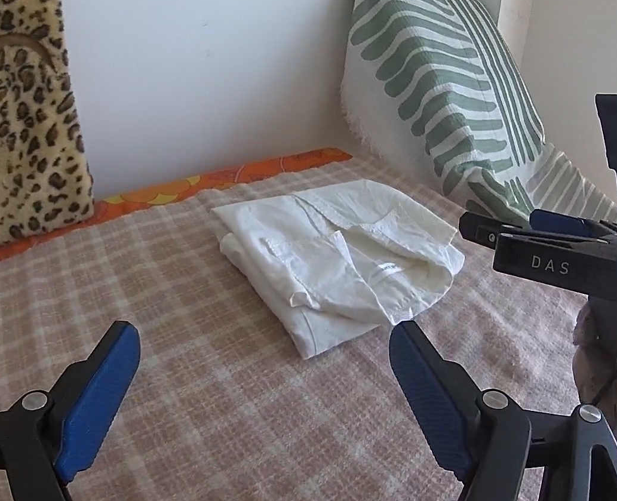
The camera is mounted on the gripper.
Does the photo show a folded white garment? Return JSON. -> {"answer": true}
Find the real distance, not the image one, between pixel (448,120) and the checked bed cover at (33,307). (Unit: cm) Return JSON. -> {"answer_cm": 68.2}
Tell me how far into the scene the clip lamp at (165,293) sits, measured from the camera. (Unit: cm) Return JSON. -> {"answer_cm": null}
